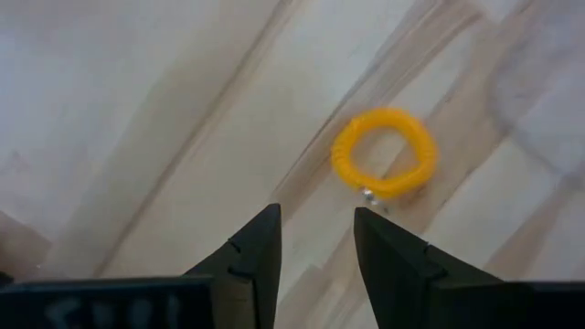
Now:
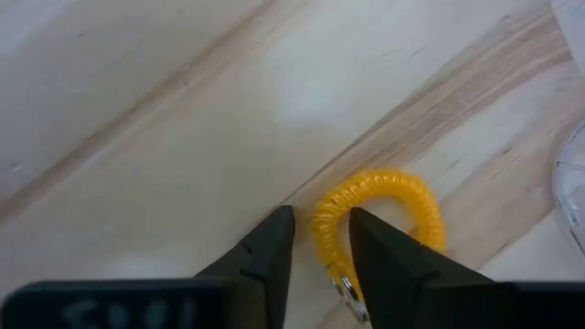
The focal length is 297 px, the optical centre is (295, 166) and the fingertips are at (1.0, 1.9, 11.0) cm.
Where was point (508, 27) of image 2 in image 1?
[421, 11]
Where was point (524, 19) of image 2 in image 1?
[430, 0]
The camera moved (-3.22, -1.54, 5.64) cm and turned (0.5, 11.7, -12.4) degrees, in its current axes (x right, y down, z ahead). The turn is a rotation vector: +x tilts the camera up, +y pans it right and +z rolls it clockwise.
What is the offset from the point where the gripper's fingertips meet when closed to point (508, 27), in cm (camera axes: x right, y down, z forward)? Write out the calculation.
Same point in image 1: (421, 11)
Lens distortion: small
Without the rotation = (421, 11) rotated by (-0.5, -11.7, 12.4) degrees = (381, 47)
Disparity in x = 381 - 508 = -127 px
Pixels from centre = 381 - 295 = 86 px
Depth = (focal length × move right - pixels from centre × move ahead) / disparity = (297 × (-3.22) - 86 × 5.64) / (-127) = (-956.34 - 485.04) / (-127) = -1441.38 / (-127) = 11.3 cm
Right of the camera = (x - centre x) × depth / focal length = (508 - 295) × 11.3 / 297 = 8.1 cm
Down from the camera = (y - centre y) × depth / focal length = (27 - 166) × 11.3 / 297 = -5.3 cm
From the fingertips = (right, down, depth) - fingertips = (8.1, -5.3, 11.3) - (1.0, 1.9, 11.0) = (7.1, -7.2, 0.3) cm
Is that point where the fingertips would close? no
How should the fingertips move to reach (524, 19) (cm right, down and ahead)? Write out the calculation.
Same point in image 1: (430, 0)
Lens distortion: small
Without the rotation = (430, 0) rotated by (-0.5, -11.7, 12.4) degrees = (391, 40)
Disparity in x = 391 - 524 = -133 px
Pixels from centre = 391 - 295 = 96 px
Depth = (focal length × move right - pixels from centre × move ahead) / disparity = (297 × (-3.22) - 96 × 5.64) / (-133) = (-956.34 - 541.44) / (-133) = -1497.78 / (-133) = 11.3 cm
Right of the camera = (x - centre x) × depth / focal length = (524 - 295) × 11.3 / 297 = 8.7 cm
Down from the camera = (y - centre y) × depth / focal length = (19 - 166) × 11.3 / 297 = -5.6 cm
From the fingertips = (right, down, depth) - fingertips = (8.7, -5.6, 11.3) - (1.0, 1.9, 11.0) = (7.7, -7.5, 0.3) cm
Is that point where the fingertips would close? no
